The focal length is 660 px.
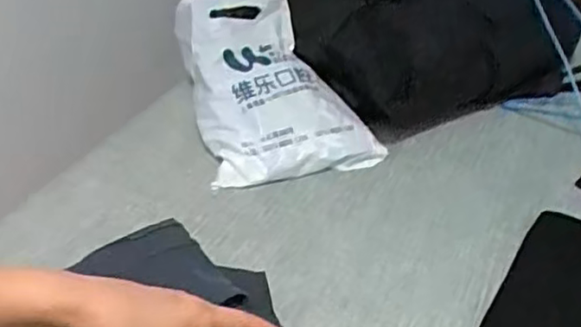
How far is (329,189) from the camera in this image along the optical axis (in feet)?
2.685

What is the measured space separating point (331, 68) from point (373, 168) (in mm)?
157

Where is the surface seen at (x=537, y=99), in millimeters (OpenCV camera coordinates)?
(366, -95, 996)

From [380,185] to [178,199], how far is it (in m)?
0.249

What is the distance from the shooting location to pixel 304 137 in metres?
0.831

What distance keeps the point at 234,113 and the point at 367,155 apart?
18.2cm

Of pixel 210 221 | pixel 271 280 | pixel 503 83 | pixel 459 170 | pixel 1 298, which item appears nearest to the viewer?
pixel 1 298

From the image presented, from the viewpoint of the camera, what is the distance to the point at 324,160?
839 mm

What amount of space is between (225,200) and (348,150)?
0.589 feet

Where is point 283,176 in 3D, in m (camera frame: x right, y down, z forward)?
(-0.009, 0.017, 0.822)

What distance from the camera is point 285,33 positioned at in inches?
36.65

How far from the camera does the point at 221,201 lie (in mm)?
784

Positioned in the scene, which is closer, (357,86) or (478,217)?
(478,217)

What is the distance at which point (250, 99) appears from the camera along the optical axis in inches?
33.57

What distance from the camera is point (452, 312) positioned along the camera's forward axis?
0.648 m

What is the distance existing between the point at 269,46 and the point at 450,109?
10.69 inches

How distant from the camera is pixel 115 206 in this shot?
747mm

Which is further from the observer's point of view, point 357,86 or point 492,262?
point 357,86

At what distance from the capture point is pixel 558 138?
0.921 metres

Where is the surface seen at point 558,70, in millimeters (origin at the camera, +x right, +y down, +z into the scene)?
(416, -144, 1048)

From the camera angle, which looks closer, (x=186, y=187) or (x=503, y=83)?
(x=186, y=187)

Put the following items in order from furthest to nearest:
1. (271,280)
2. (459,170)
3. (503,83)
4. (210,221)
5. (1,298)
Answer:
(503,83) > (459,170) > (210,221) > (271,280) > (1,298)

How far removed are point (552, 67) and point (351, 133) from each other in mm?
387
